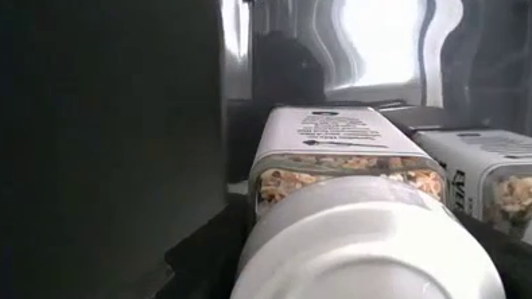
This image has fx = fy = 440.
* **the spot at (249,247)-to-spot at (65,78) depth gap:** 4.7 inches
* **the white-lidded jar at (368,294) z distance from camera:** 2.5 inches
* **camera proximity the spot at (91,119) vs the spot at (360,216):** The spot at (360,216)
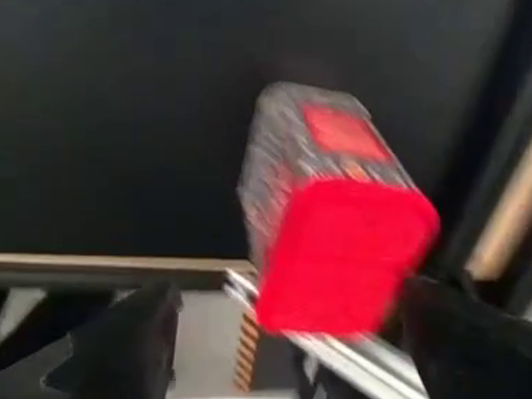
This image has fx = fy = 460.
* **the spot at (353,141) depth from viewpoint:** 6.1 inches
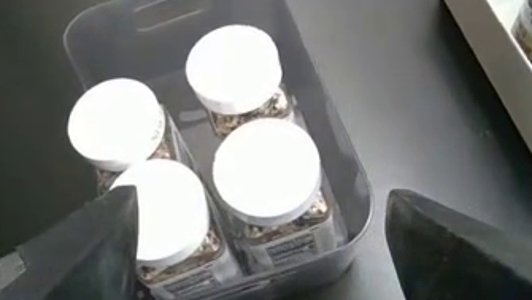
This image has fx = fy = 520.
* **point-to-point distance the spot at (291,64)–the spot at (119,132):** 5.6 inches
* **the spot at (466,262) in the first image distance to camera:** 2.5 inches
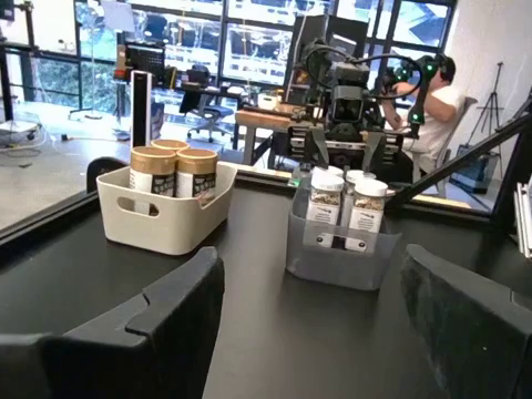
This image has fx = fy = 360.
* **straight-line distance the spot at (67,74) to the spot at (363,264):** 168.6 inches
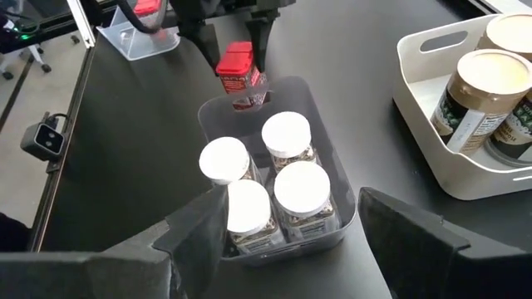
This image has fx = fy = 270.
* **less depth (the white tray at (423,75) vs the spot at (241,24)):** The white tray at (423,75)
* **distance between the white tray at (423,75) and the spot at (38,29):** 39.5 inches
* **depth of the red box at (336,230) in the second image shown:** 5.4 inches
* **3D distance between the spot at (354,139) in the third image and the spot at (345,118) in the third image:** 0.7 inches
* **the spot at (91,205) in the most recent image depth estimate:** 15.2 inches
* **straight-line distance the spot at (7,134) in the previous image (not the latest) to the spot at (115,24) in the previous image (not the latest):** 57.0 inches
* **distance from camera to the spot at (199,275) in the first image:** 2.8 inches
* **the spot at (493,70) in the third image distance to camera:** 13.1 inches
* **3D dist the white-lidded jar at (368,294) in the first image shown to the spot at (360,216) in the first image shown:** 0.4 inches
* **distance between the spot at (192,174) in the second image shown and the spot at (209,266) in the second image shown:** 2.3 inches
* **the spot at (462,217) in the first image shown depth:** 3.6 inches
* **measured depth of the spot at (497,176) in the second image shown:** 8.5 inches
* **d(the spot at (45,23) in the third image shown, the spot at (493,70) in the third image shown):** 14.2 inches
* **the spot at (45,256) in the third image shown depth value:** 2.8 inches
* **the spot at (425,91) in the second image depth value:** 7.9 inches
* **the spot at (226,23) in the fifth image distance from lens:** 22.7 inches
